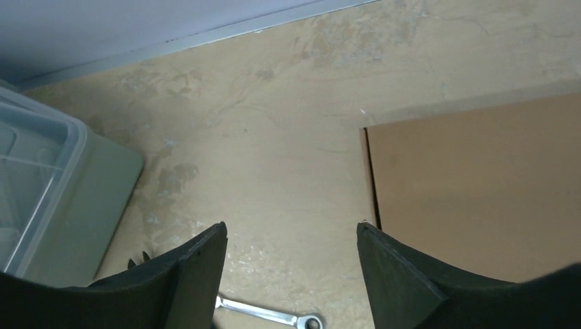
Prompt: Quick one: is the gripper right or left of the silver wrench at 259,313 in the frame?
Response: Right.

Prompt: Considering only the image's vertical axis, to reach the silver wrench at 259,313, which way does the box at 475,171 need to move?
Response: Down.

Prompt: right or left: gripper position relative to the box at 475,171 in the photo?
Response: Left.

Prompt: do the fingertips undershoot the silver wrench at 259,313 when the gripper goes 1 centimetre forward?
Response: Yes.

Prompt: If the gripper moves 20 centimetres forward, will its fingertips overshoot the box at 475,171?
Response: Yes.

